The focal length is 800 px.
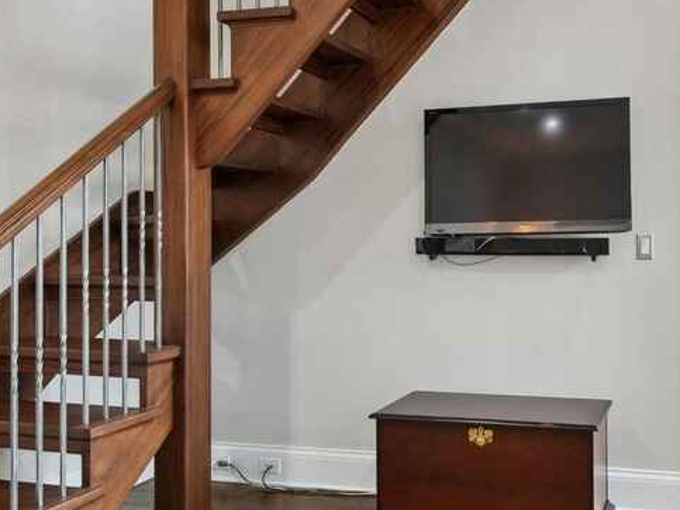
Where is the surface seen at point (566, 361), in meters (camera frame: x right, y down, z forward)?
(1.02, 0.48, 3.42)

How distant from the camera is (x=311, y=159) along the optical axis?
3.92m

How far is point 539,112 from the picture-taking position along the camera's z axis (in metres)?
3.41

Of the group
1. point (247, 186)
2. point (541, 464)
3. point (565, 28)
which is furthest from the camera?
point (247, 186)

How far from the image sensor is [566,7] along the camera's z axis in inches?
134

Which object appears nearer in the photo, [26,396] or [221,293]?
[26,396]

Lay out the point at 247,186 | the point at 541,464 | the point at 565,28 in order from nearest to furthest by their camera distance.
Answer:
the point at 541,464 → the point at 565,28 → the point at 247,186

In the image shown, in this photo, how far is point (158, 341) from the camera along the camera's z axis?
327cm

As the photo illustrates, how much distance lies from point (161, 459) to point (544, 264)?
1.75m

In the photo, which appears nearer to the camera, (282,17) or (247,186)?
(282,17)

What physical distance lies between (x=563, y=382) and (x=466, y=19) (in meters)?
1.70

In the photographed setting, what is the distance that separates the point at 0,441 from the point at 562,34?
272cm

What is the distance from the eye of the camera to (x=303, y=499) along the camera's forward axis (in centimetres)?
382

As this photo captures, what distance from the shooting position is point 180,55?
3.26 meters

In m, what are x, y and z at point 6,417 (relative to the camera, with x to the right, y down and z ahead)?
(-1.11, 0.57, 3.10)

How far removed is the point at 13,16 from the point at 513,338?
2.46 m

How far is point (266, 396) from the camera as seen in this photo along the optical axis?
4.09 metres

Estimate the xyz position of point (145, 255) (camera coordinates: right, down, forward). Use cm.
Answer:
(-70, 1, 328)

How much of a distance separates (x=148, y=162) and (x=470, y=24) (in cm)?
165

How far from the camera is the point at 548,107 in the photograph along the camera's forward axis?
3389mm

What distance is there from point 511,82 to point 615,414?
1.55m

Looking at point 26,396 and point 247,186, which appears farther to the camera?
point 247,186

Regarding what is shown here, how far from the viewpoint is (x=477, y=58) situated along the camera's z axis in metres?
3.58
